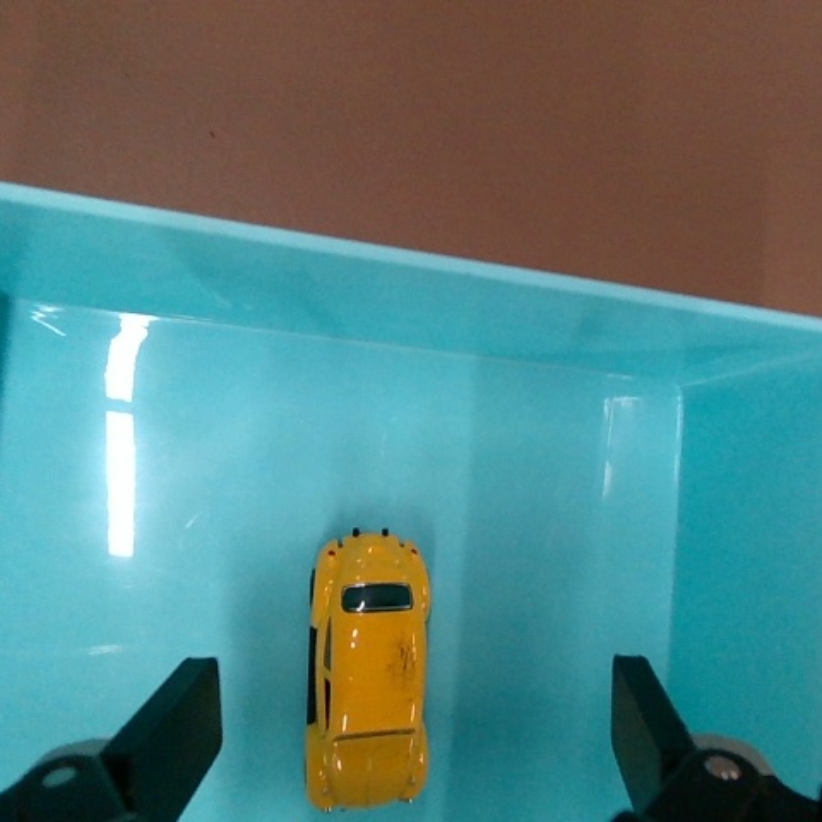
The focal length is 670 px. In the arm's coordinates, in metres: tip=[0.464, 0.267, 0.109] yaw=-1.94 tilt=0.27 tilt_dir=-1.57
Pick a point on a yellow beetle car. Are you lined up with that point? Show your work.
Yellow beetle car: pixel (369, 583)
Spot straight below the gripper: (377, 592)
Offset right in the image ≈ -0.002 m
Offset up in the image ≈ 0.003 m
Image right, in the arm's axes = (cos(yaw), sin(yaw)) = (cos(-1.94), sin(-1.94)) = (-0.361, -0.933)
Image up, in the arm's axes = (-sin(yaw), cos(yaw)) = (0.933, -0.361)
Move = offset right × image right + offset up × image up = -0.002 × (-0.361, -0.933) + 0.003 × (0.933, -0.361) = (0.004, 0.001) m
Goal = tip + move = (0.464, 0.267) + (0.004, 0.001) = (0.468, 0.268) m
Length of the move = √(0.004² + 0.001²) = 0.004 m
Lined up (within 0.02 m)? 0.004 < 0.02, so yes
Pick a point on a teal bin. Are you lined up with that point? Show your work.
Teal bin: pixel (158, 401)
Spot straight below the gripper: (377, 592)
Offset right in the image ≈ -0.079 m
Offset up in the image ≈ 0.072 m
Image right, in the arm's axes = (cos(yaw), sin(yaw)) = (cos(-1.94), sin(-1.94)) = (-0.361, -0.933)
Image up, in the arm's axes = (-sin(yaw), cos(yaw)) = (0.933, -0.361)
Move = offset right × image right + offset up × image up = -0.079 × (-0.361, -0.933) + 0.072 × (0.933, -0.361) = (0.096, 0.048) m
Goal = tip + move = (0.464, 0.267) + (0.096, 0.048) = (0.560, 0.315) m
Length of the move = √(0.096² + 0.048²) = 0.107 m
Lined up (within 0.02 m)? 0.107 ≥ 0.02, so no
